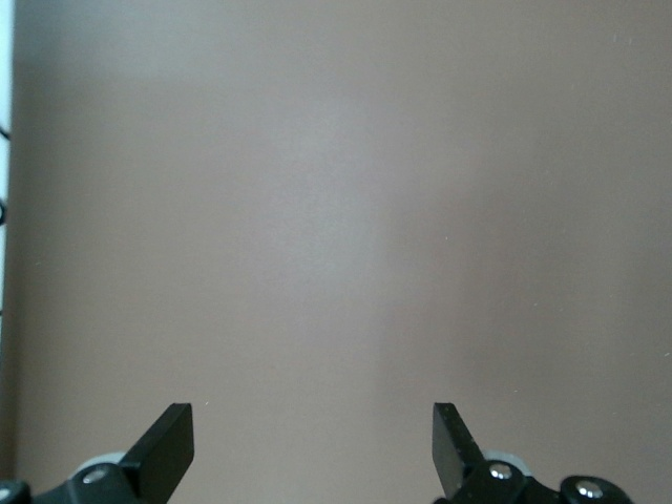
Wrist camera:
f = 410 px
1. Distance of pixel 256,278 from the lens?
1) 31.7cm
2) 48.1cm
2
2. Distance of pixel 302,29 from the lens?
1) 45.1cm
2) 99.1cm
1
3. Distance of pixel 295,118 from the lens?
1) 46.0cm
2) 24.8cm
1
